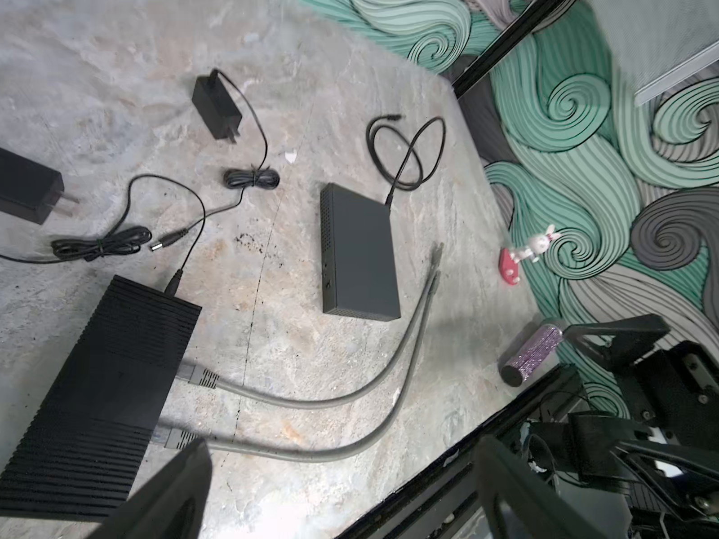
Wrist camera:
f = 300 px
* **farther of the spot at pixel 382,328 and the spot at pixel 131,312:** spot at pixel 382,328
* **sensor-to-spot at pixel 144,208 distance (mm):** 268
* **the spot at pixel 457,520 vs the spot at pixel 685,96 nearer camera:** spot at pixel 457,520
